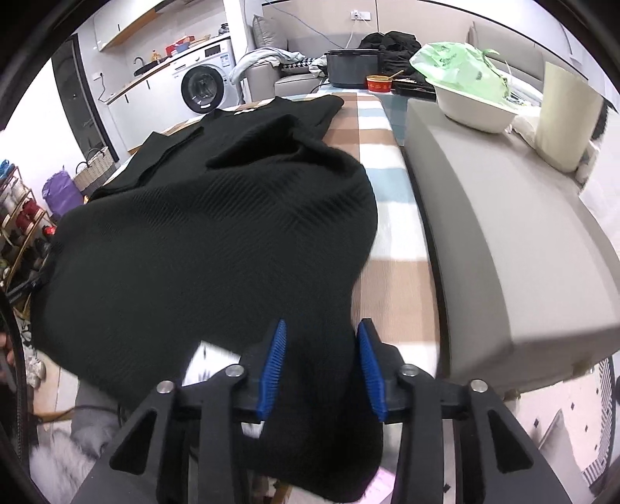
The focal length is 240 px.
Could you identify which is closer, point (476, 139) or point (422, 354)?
point (422, 354)

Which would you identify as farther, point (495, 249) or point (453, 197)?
point (453, 197)

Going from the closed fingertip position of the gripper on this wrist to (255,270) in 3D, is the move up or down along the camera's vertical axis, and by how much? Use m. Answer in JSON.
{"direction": "up", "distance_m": 0.035}

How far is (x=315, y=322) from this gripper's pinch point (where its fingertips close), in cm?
1.1

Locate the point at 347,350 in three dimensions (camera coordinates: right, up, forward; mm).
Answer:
(15, -45, 126)

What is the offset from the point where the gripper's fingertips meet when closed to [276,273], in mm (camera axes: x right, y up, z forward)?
(-31, 33, 33)

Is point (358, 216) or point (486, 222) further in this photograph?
point (358, 216)

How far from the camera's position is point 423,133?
21.6cm

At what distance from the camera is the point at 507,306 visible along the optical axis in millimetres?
83

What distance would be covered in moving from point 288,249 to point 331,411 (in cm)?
11.2

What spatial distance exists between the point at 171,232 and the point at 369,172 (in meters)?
0.21

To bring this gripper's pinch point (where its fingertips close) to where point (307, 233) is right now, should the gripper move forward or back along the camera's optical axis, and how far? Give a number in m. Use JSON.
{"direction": "forward", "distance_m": 0.046}

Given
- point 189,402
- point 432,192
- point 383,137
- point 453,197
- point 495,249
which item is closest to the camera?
point 189,402

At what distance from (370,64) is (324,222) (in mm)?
1290

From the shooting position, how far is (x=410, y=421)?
0.183ft

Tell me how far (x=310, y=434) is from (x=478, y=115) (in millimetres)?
307

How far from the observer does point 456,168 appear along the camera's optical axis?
0.488ft

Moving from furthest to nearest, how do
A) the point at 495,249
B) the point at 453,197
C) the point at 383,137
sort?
1. the point at 383,137
2. the point at 453,197
3. the point at 495,249

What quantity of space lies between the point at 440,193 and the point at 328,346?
0.15 meters

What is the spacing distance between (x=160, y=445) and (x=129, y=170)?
0.55 metres

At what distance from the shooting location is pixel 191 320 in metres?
0.15

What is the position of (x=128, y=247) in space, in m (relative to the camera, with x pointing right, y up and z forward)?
(-0.222, 0.024, 0.212)

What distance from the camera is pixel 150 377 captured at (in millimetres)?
129

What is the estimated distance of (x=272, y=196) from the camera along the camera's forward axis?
0.20m

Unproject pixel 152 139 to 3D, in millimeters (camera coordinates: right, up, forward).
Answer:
(-404, 310, 412)

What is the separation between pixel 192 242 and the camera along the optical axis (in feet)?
0.65

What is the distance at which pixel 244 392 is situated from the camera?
7.1 cm
